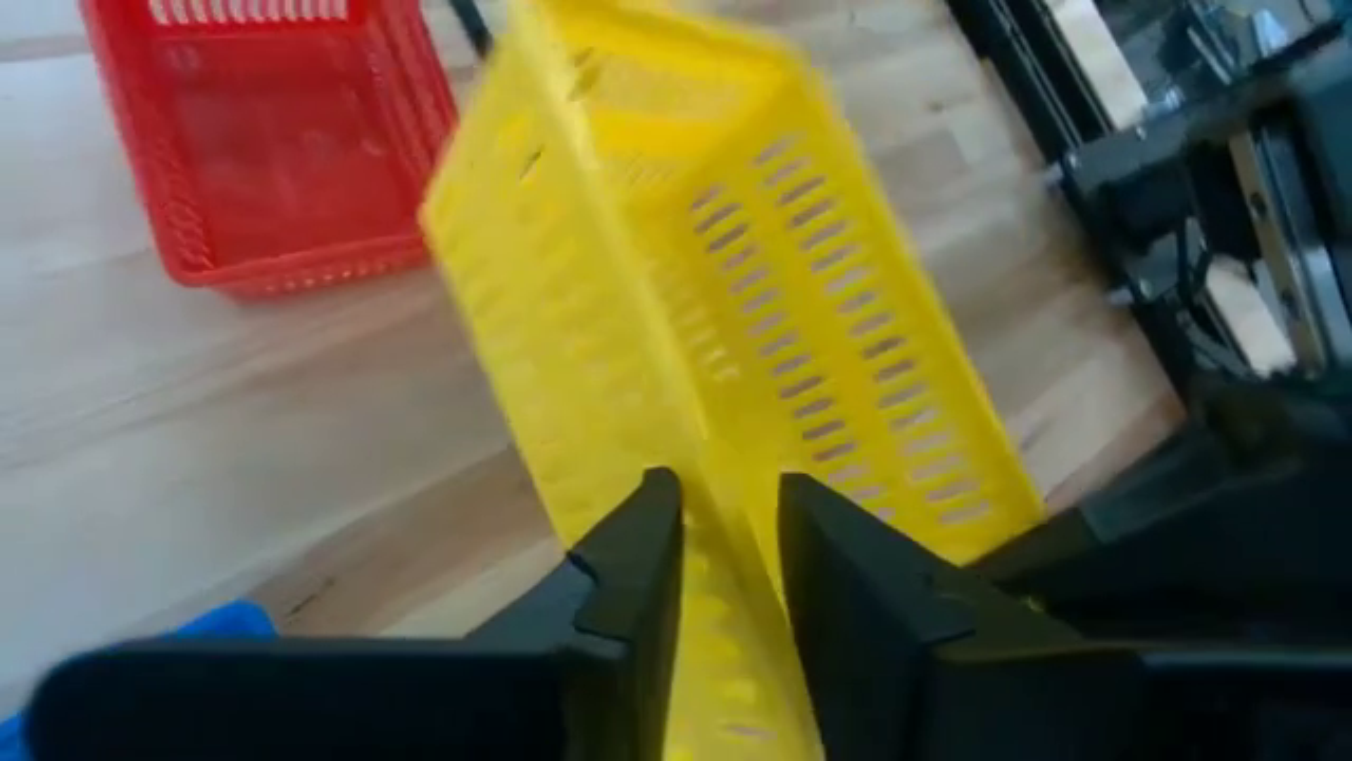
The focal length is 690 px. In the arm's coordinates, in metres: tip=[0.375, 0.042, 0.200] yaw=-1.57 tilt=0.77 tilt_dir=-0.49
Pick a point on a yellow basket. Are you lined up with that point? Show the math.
Yellow basket: pixel (715, 339)
Spot straight below the gripper: (714, 514)
Gap right in the image ≈ 0.044 m
Gap up in the image ≈ 0.072 m
Image right, in the arm's axes = (cos(yaw), sin(yaw)) = (cos(-1.57), sin(-1.57)) = (0.001, -1.000)
Image up, in the arm's axes = (-sin(yaw), cos(yaw)) = (1.000, 0.001)
Move = gap right × image right + gap up × image up = 0.044 × (0.001, -1.000) + 0.072 × (1.000, 0.001) = (0.072, -0.044) m
Target = tip + move = (0.375, 0.042) + (0.072, -0.044) = (0.447, -0.002) m
Distance to move = √(0.072² + (-0.044)²) = 0.084 m
Lined up (within 0.02 m)? 0.084 ≥ 0.02, so no
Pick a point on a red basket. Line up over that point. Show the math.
Red basket: pixel (284, 108)
Spot straight below the gripper: (714, 514)
Gap right in the image ≈ -0.115 m
Gap up in the image ≈ 0.198 m
Image right, in the arm's axes = (cos(yaw), sin(yaw)) = (cos(-1.57), sin(-1.57)) = (0.001, -1.000)
Image up, in the arm's axes = (-sin(yaw), cos(yaw)) = (1.000, 0.001)
Move = gap right × image right + gap up × image up = -0.115 × (0.001, -1.000) + 0.198 × (1.000, 0.001) = (0.198, 0.115) m
Target = tip + move = (0.375, 0.042) + (0.198, 0.115) = (0.573, 0.157) m
Distance to move = √(0.198² + 0.115²) = 0.229 m
Lined up to begin with (within 0.02 m)? 0.229 ≥ 0.02, so no
